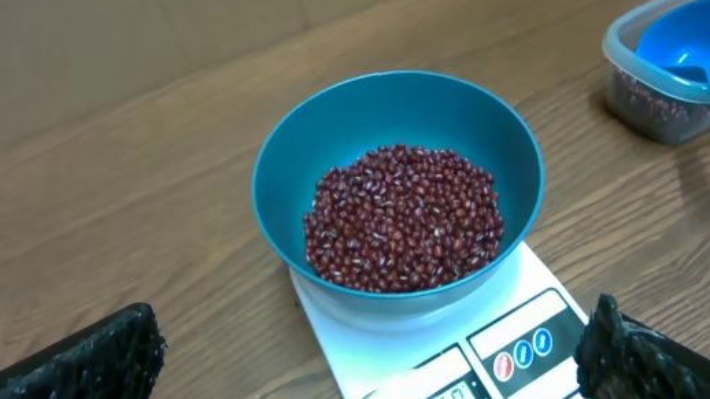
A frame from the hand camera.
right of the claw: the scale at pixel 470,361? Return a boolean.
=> true
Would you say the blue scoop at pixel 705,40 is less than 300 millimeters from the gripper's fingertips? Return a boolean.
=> false
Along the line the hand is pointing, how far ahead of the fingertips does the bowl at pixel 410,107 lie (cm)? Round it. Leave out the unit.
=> 24
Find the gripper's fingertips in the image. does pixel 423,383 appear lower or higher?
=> lower
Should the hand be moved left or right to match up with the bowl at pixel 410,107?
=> right
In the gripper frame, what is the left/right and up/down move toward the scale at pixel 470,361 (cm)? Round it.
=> right by 5 / down by 14
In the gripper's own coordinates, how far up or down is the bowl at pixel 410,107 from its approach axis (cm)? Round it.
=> down by 3
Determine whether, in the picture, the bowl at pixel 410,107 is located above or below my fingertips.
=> above
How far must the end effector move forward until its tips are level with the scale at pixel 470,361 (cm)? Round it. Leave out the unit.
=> 12
